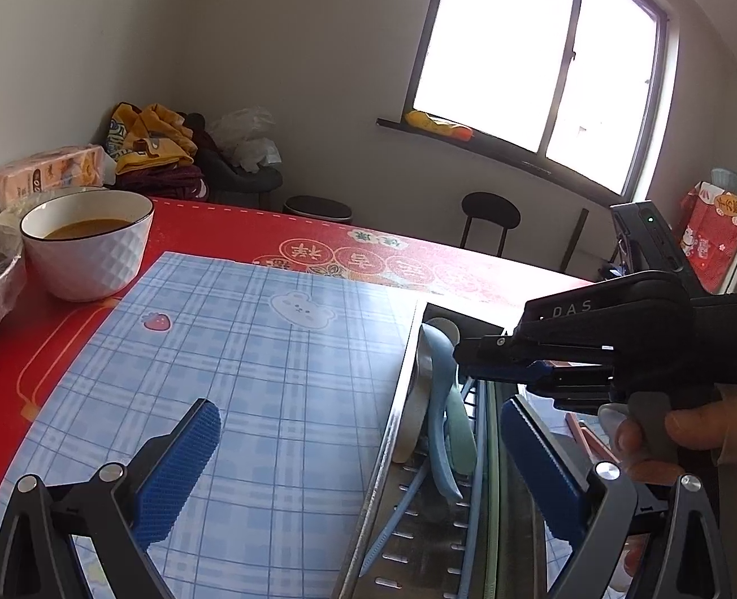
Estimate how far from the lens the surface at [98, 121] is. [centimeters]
Depth: 58.4 centimeters.
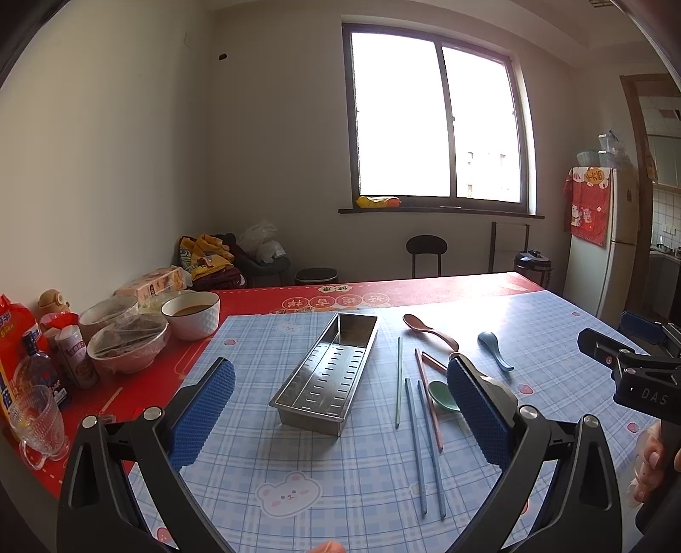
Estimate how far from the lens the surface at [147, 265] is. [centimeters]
Depth: 81.1 centimeters.
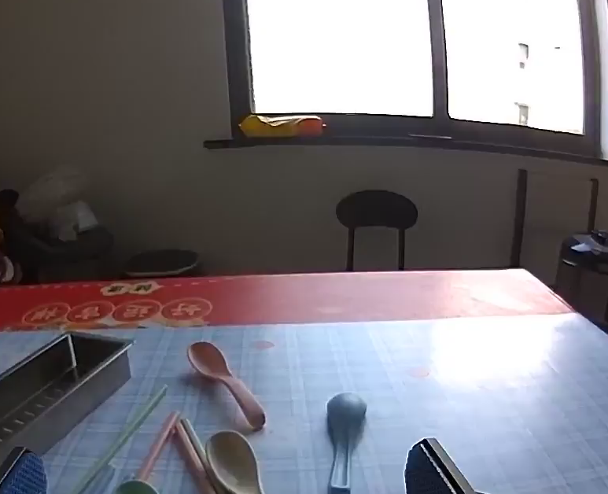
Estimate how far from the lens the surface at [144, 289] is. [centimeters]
Depth: 75.2 centimeters.
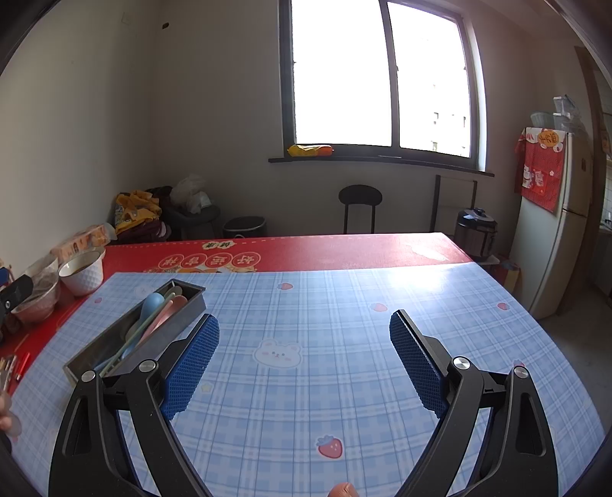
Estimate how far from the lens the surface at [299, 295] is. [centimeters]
Depth: 43.0 centimeters.
